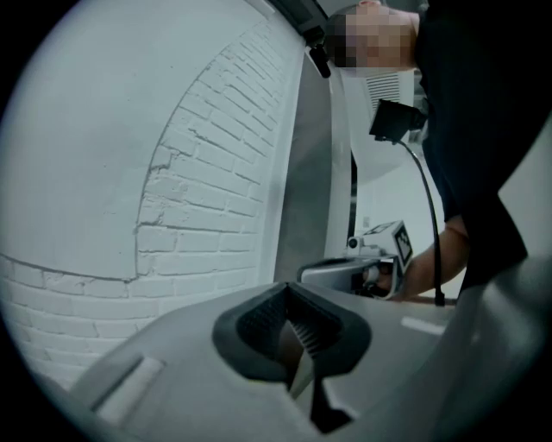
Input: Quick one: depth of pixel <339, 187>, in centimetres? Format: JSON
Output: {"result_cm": 47.6}
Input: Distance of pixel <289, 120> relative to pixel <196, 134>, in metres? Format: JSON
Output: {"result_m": 0.473}
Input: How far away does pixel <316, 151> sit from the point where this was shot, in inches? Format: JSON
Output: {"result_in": 18.1}
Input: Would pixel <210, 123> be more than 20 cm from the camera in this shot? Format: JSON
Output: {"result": true}
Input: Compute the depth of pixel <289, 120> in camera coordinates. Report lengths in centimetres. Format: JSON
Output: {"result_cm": 55.9}
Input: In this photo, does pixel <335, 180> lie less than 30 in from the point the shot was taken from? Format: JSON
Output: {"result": true}
